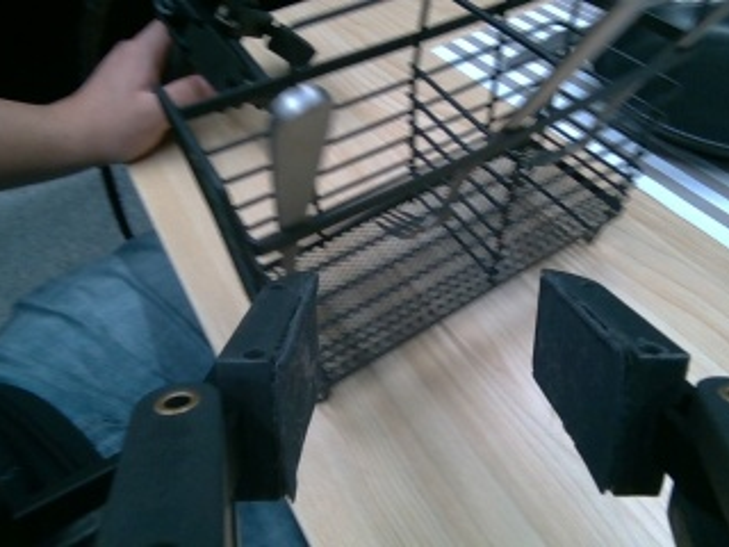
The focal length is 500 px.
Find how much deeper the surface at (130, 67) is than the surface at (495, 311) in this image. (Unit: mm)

89mm

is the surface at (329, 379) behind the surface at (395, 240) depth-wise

No

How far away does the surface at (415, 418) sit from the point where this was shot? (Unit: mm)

236mm

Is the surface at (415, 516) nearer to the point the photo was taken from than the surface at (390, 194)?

No

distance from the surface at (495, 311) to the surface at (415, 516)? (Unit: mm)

114mm

